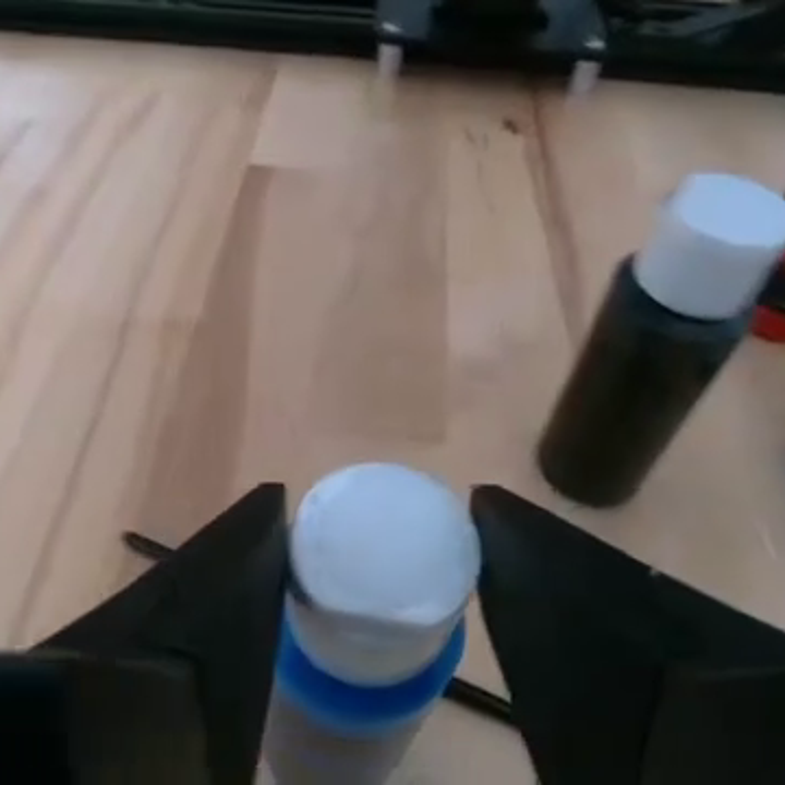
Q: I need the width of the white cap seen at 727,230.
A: 0.026 metres wide.
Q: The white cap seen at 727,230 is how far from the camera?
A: 0.151 metres from the camera.
